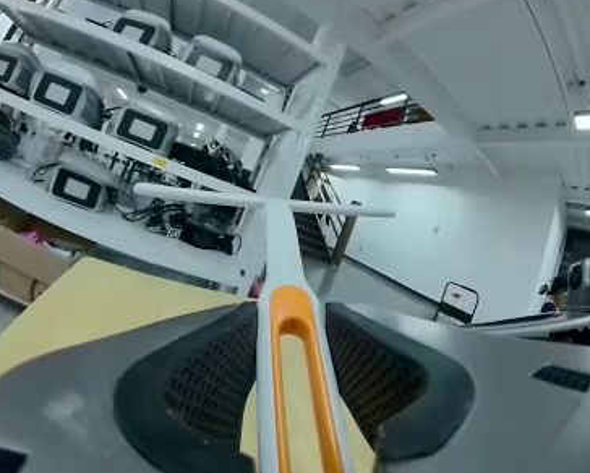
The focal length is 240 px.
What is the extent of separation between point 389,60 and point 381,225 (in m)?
3.794

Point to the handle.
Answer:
(279, 243)

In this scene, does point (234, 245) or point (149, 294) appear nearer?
point (149, 294)

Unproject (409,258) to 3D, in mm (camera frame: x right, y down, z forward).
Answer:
(2169, 465, 4538)

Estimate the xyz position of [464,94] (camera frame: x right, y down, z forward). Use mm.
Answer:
(1922, -1493, 2131)

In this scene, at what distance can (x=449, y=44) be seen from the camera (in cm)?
156.4

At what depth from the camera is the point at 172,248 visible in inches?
46.46

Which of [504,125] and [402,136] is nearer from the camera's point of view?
[504,125]

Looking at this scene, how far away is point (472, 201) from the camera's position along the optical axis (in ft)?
12.271

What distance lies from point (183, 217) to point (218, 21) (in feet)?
3.744

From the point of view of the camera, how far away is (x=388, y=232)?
16.583ft

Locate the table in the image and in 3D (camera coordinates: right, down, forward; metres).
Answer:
(73, 315), at (-0.370, 0.152, 0.335)

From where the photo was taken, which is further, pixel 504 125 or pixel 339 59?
pixel 504 125

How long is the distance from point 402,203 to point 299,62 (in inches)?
171.10

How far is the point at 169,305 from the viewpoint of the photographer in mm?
523

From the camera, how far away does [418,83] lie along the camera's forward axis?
2002 mm

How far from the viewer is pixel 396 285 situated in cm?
462.2

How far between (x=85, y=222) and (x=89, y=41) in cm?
90.1

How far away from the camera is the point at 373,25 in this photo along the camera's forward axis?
5.325ft
